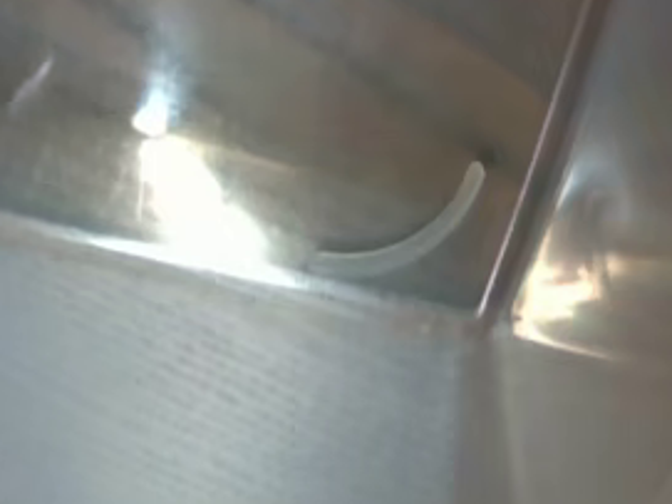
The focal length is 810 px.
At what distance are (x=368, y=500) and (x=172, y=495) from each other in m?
0.05

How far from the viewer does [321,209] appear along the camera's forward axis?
15.6 centimetres

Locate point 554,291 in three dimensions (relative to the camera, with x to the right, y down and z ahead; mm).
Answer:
(41, 8, 155)

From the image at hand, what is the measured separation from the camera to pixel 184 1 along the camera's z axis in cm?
14.3

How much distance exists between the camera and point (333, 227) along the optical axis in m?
0.16

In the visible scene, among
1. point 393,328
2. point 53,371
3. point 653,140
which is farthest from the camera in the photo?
point 53,371

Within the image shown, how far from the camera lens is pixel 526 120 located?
142mm

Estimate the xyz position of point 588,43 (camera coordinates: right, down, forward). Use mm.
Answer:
(40, -33, 135)

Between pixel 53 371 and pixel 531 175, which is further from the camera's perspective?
pixel 53 371

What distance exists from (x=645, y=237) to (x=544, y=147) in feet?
0.08

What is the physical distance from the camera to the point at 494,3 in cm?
13.4

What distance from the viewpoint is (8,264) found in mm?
176

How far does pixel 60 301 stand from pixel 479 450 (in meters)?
0.10

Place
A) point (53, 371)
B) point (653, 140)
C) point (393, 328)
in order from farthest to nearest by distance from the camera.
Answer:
point (53, 371) → point (393, 328) → point (653, 140)

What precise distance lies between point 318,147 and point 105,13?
0.149 ft

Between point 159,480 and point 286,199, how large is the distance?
0.282 ft

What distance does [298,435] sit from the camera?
0.597 feet

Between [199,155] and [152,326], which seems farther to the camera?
[152,326]

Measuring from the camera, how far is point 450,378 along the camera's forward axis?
16.8 centimetres

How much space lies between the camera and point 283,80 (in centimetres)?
14.6

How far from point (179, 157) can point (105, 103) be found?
17 millimetres

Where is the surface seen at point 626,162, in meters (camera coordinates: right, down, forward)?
(0.049, -0.015, 0.142)
